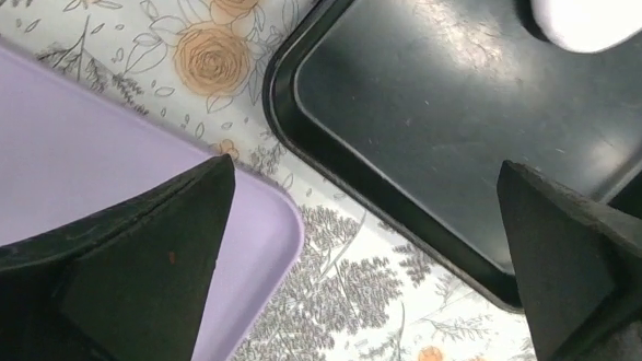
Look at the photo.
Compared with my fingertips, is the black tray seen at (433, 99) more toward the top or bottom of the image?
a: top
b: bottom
a
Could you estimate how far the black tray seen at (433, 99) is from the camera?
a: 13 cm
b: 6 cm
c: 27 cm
c
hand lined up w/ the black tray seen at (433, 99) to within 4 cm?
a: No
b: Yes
a
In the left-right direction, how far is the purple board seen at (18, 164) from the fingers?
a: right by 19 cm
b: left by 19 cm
b
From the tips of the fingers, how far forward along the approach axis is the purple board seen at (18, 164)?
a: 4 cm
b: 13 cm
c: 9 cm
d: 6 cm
d
